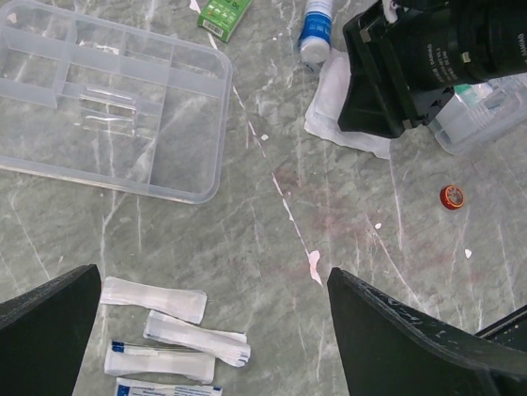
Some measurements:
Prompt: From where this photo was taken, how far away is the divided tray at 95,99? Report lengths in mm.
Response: From the lens, the divided tray at 95,99 is about 366 millimetres away.

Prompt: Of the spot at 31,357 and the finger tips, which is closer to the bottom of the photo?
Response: The spot at 31,357 is closer to the bottom edge than the finger tips.

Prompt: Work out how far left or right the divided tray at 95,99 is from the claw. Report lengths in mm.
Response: The horizontal offset in the image from the tool tip to the divided tray at 95,99 is 118 millimetres to the left.

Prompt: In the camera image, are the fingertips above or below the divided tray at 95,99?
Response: In the camera image, the fingertips are below the divided tray at 95,99.

